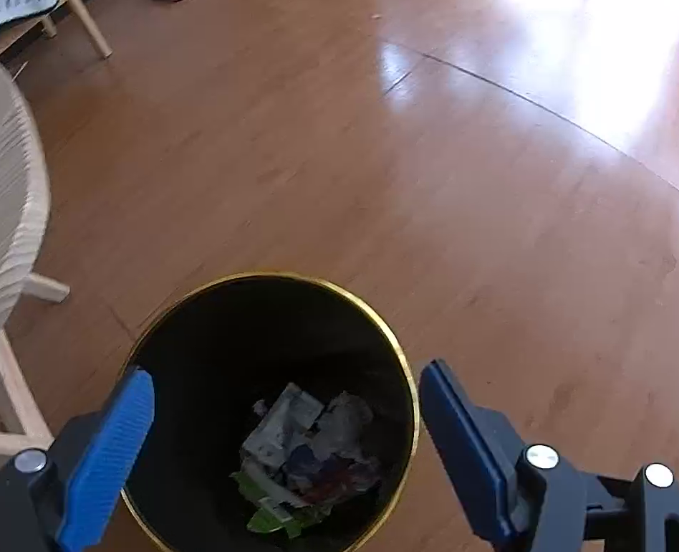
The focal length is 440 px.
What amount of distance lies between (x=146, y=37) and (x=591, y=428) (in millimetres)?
1430

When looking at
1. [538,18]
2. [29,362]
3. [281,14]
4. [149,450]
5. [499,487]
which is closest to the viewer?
[499,487]

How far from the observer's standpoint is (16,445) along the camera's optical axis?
297 mm

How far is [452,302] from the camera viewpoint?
0.596 meters

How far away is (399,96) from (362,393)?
22.74 inches

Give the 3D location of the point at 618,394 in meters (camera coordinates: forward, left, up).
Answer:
(0.498, -0.387, -0.163)

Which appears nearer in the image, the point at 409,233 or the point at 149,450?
the point at 149,450

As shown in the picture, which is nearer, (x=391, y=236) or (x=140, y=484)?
(x=140, y=484)

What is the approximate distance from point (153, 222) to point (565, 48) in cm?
97.5

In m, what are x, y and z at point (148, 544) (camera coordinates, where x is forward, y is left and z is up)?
(0.474, 0.247, -0.371)

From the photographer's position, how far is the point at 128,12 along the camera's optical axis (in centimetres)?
122.4

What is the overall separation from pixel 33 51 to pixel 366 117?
147.7 centimetres

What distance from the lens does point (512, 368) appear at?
1.775 ft

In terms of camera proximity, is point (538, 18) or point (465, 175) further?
point (538, 18)

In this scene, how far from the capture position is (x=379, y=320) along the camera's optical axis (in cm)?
32.2

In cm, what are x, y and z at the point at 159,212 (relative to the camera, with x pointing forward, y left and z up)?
(74.6, 32.7, 11.5)

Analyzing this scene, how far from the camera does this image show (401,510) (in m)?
0.474

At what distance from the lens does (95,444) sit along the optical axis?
75mm

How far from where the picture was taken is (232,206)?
28.62 inches

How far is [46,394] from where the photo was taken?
602 mm

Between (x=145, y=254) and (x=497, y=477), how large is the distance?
73.6 centimetres

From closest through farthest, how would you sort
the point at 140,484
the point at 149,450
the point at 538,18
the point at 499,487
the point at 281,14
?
the point at 499,487 < the point at 140,484 < the point at 149,450 < the point at 538,18 < the point at 281,14

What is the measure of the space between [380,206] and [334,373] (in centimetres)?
29.4
